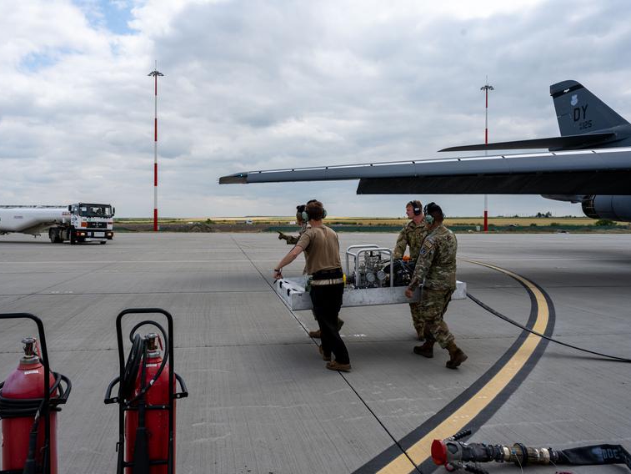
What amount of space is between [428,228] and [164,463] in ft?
15.6

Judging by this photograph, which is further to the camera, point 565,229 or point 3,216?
point 565,229

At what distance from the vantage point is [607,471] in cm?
369

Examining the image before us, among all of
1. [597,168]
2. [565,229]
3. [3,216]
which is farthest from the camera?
[565,229]

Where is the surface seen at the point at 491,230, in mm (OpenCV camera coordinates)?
(18237, -647, 52989)

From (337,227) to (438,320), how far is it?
49261 mm

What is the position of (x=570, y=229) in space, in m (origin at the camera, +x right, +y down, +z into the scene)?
(26.91, -0.83, 54.13)

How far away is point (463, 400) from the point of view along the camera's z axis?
4.96 meters

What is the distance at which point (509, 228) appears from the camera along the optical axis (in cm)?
5478

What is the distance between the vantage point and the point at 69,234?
3115 centimetres

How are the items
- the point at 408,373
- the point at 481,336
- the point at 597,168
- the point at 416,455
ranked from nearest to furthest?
the point at 416,455
the point at 408,373
the point at 481,336
the point at 597,168

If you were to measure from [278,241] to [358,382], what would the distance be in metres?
27.5

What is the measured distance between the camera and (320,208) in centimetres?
587

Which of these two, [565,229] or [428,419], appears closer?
[428,419]

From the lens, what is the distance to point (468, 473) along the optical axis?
360 cm

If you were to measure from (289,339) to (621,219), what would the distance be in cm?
1547

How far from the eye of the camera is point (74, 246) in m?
28.3

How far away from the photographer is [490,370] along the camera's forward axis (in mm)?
5905

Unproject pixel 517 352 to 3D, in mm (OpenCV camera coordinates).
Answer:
(2649, 1518, 6720)

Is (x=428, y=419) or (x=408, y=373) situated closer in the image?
(x=428, y=419)

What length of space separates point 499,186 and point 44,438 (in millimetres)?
13658

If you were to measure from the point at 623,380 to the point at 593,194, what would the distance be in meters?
11.4

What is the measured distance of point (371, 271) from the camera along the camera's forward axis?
23.9ft
